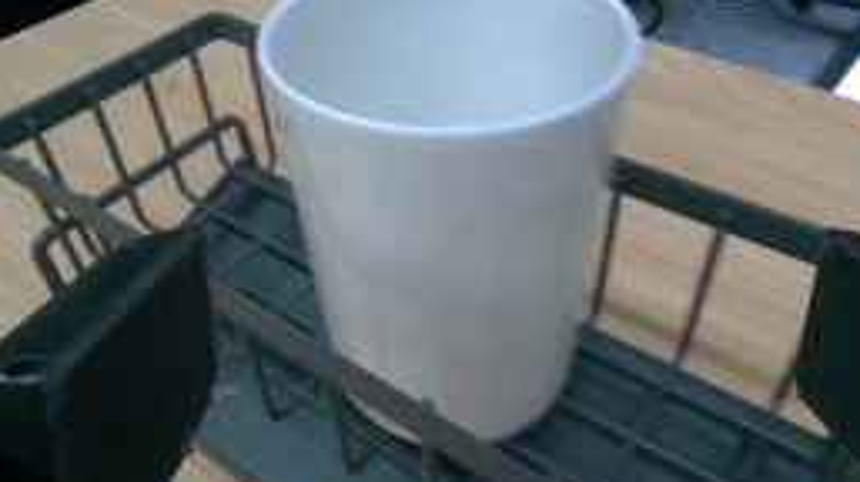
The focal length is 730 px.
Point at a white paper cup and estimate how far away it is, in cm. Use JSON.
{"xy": [446, 58], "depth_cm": 17.8}
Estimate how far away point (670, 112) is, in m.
0.380
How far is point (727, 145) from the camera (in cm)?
35.8
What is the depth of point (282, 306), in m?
0.247
